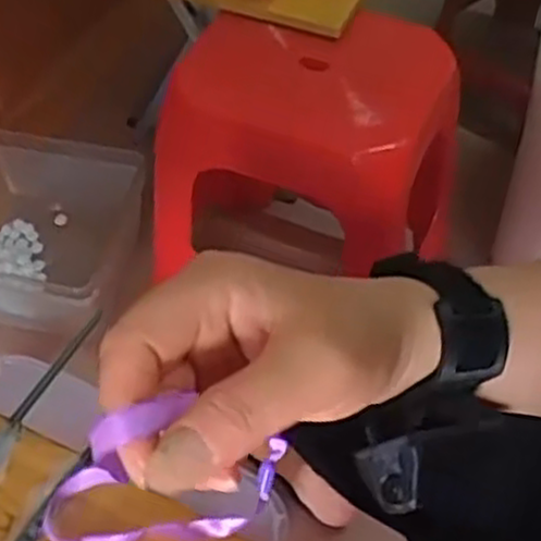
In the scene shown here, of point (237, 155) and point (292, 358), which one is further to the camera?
point (237, 155)

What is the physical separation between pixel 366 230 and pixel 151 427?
877mm

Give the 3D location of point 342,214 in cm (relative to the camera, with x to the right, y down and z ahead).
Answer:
(9.3, -7.2, 109.2)

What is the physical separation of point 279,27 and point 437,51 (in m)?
0.202

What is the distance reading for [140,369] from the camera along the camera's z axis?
255mm

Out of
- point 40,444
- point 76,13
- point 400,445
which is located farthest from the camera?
point 76,13

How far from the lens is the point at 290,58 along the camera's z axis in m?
1.049

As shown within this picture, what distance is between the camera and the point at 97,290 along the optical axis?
130.1 centimetres

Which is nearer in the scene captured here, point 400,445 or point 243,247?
point 400,445

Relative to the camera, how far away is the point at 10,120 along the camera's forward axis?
1.542m

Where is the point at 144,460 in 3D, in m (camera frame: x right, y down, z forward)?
(-0.038, 0.057, 0.244)

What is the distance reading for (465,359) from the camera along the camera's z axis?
0.321m

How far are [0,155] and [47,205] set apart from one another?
120 mm

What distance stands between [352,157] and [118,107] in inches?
29.57

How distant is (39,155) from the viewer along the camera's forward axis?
57.95 inches

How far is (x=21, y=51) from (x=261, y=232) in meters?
0.531

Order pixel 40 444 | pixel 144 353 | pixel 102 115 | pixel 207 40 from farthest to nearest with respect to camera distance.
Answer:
pixel 102 115 → pixel 207 40 → pixel 40 444 → pixel 144 353

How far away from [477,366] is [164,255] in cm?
91.6

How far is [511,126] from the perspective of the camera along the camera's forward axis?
1.775m

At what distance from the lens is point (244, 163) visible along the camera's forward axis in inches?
40.95

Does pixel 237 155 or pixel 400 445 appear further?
pixel 237 155

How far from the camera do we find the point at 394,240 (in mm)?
1128

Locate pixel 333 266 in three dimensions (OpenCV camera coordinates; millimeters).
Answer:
(113, -7, 1502)
